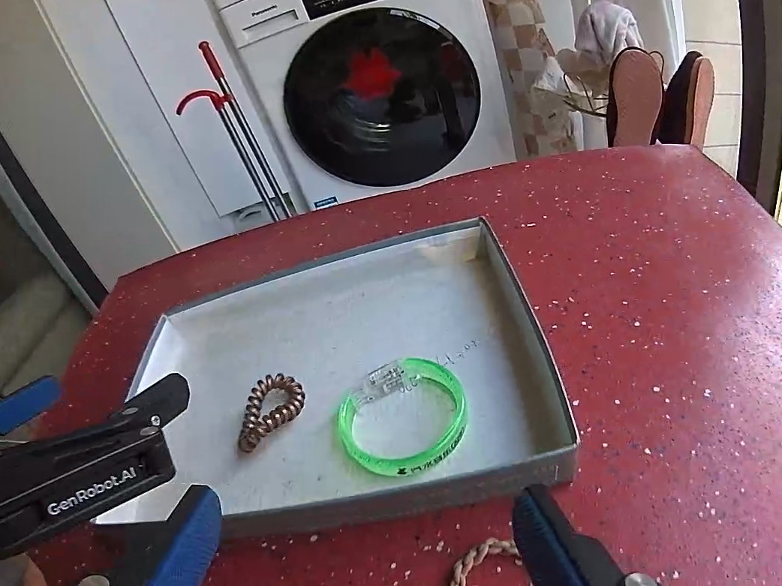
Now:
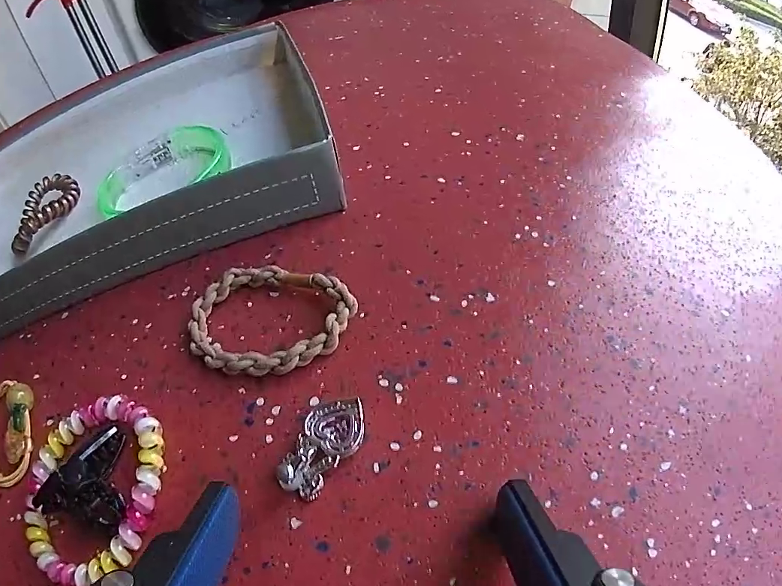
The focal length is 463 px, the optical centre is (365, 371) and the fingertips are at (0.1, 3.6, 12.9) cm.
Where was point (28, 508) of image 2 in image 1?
out of view
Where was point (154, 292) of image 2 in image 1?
[409, 540]
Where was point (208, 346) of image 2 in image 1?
out of view
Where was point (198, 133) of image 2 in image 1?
[428, 367]
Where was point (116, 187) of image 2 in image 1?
[351, 412]
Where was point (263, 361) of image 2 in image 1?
out of view
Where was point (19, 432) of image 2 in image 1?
out of view
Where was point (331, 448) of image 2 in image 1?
out of view
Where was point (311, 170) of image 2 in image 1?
[557, 464]
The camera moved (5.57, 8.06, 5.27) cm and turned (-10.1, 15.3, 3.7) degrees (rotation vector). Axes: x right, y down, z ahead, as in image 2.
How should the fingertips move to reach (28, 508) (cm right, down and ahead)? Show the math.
In image 1: out of view, so can't triangulate
Depth by eye ≈ 14.0 cm
Right of the camera ≈ -13.2 cm
Down from the camera ≈ 5.3 cm
Offset = (right, down, depth) - fingertips = (-13.2, 5.3, 14.0) - (0.1, 3.6, 12.9) = (-13.3, 1.7, 1.1) cm
Would the fingertips close on that exact spot? no
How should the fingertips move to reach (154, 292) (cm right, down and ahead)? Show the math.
In image 1: (409, 540)
Lens distortion: too large to triangulate
Depth by eye ≈ 18.4 cm
Right of the camera ≈ -9.1 cm
Down from the camera ≈ -3.5 cm
Offset = (right, down, depth) - fingertips = (-9.1, -3.5, 18.4) - (0.1, 3.6, 12.9) = (-9.2, -7.1, 5.5) cm
Would the fingertips close on that exact spot? no
